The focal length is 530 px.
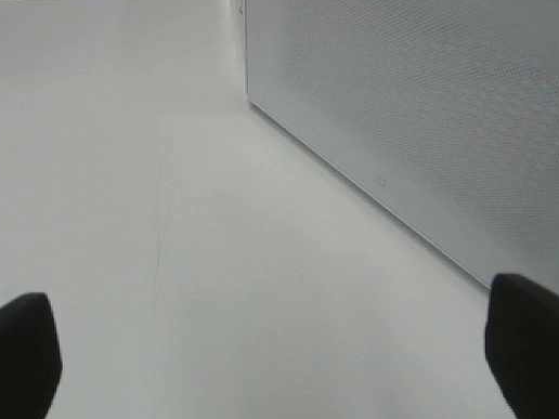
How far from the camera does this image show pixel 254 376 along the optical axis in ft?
1.24

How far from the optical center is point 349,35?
1.255ft

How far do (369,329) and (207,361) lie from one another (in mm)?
121

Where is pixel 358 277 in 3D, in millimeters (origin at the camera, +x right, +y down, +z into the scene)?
(62, 54, 428)

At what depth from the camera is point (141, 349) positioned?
1.270ft

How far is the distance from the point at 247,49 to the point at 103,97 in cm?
17.1

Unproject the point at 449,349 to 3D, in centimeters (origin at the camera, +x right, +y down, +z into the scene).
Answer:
(12.2, 10.1, 39.3)

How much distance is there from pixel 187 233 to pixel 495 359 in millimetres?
355

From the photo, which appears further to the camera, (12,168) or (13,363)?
(12,168)

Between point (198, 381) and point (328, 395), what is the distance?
89mm

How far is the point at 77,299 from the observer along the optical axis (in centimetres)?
41.1

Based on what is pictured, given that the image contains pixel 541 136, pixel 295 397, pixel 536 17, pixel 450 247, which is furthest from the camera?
pixel 450 247

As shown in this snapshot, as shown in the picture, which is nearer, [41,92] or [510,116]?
[510,116]

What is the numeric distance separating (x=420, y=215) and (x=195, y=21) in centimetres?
39.2

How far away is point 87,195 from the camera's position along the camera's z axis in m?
0.48

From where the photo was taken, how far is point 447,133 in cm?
36.0

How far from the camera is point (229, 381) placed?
37.4 centimetres

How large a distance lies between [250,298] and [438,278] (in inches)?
5.88

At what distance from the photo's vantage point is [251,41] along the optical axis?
0.48m

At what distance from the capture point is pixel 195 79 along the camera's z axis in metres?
0.58

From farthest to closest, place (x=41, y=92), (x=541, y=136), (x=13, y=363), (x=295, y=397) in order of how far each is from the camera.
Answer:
(x=41, y=92), (x=295, y=397), (x=541, y=136), (x=13, y=363)

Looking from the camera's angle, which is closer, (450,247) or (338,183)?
(450,247)

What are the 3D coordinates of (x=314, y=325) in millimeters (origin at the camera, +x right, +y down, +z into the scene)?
(26, 86, 401)
